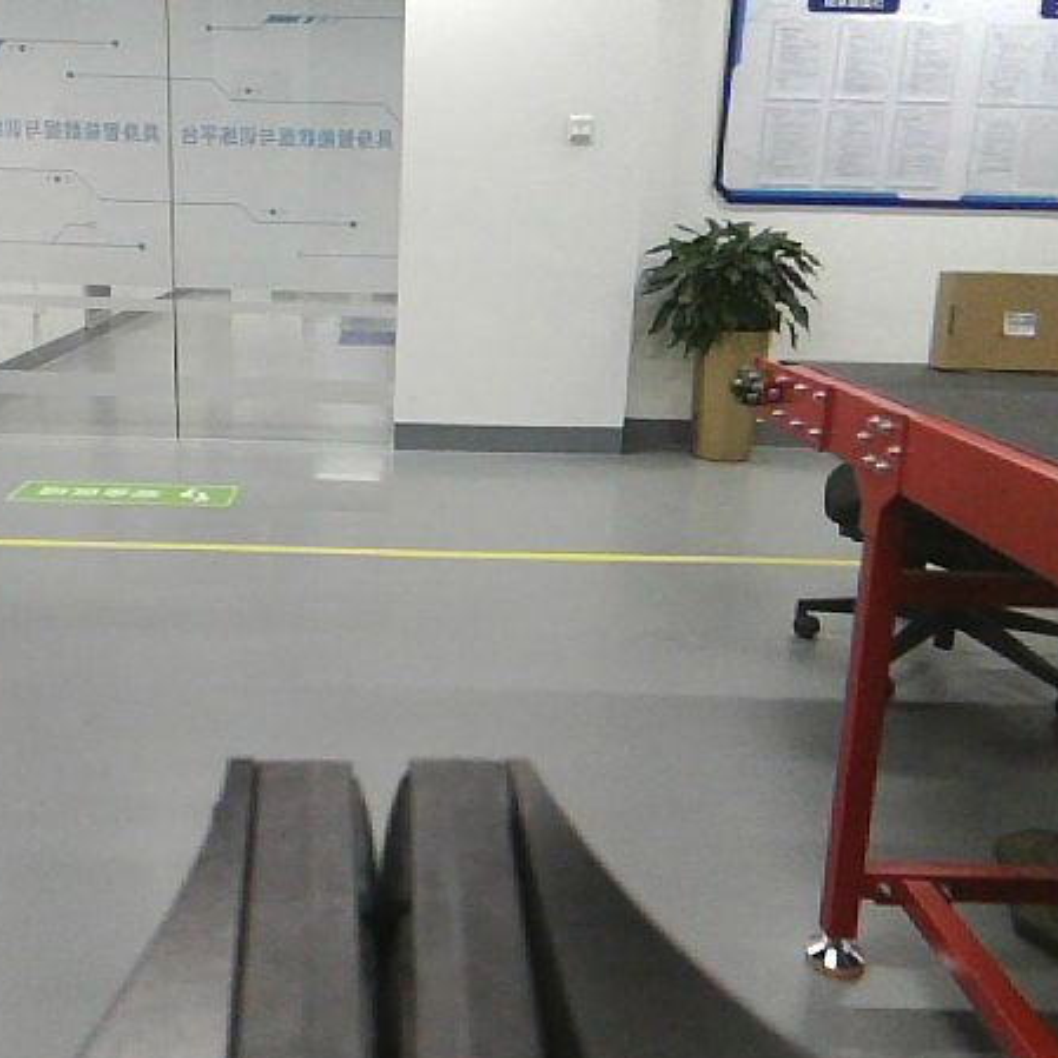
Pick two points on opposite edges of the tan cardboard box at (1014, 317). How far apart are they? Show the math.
Real size ≈ 14.6 cm
Endpoints: (1013, 368), (1015, 274)
Size in the image = √((1015 - 1013)² + (368 - 274)²) = 94 px
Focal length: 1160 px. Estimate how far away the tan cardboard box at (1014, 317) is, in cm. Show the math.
Distance = focal length · real size / size in the image = 1160 · 14.6 / 94 = 180.2 cm
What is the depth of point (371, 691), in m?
2.467
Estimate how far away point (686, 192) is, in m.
4.773
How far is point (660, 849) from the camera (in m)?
1.902
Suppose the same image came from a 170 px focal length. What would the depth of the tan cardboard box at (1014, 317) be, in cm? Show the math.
Distance = focal length · real size / size in the image = 170 · 14.6 / 94 = 26.4 cm
